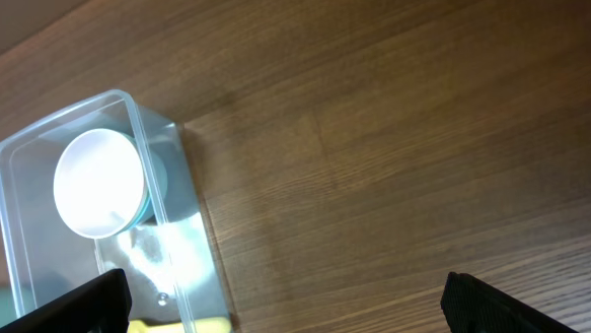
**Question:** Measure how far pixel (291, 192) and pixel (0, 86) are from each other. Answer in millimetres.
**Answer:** 473 millimetres

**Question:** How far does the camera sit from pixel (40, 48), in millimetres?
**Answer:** 474 millimetres

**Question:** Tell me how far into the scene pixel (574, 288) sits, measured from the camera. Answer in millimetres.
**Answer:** 303 millimetres

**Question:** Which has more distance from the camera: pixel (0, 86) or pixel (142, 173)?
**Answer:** Pixel (0, 86)

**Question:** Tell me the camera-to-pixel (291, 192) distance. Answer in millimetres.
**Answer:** 372 millimetres

